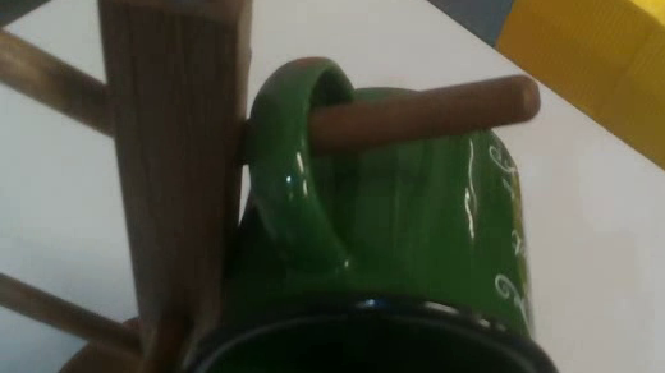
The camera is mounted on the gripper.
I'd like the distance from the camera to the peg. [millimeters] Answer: Around 148 mm
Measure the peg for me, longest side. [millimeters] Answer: Around 45 mm
